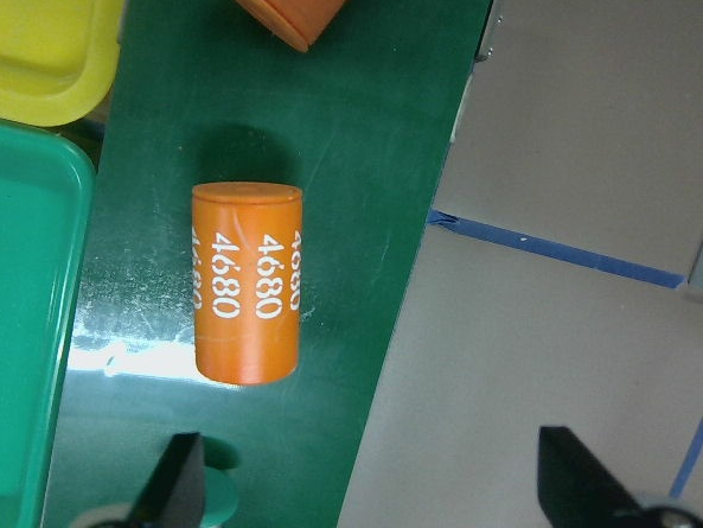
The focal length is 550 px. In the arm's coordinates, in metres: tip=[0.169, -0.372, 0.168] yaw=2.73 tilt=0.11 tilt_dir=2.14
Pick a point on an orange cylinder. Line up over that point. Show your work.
Orange cylinder: pixel (245, 222)
Where the gripper would land: (331, 327)
Offset right in the picture ≈ -0.035 m
Offset up in the picture ≈ 0.059 m
Picture right, in the arm's axes = (cos(yaw), sin(yaw)) = (cos(2.73), sin(2.73)) = (-0.916, 0.400)
Picture up, in the arm's axes = (-sin(yaw), cos(yaw)) = (-0.400, -0.916)
Move = offset right × picture right + offset up × picture up = -0.035 × (-0.916, 0.400) + 0.059 × (-0.400, -0.916) = (0.008, -0.068) m
Goal = tip + move = (0.169, -0.372) + (0.008, -0.068) = (0.177, -0.440) m
Length of the move = √(0.008² + (-0.068)²) = 0.068 m
Lined up already (within 0.02 m)? 0.068 ≥ 0.02, so no
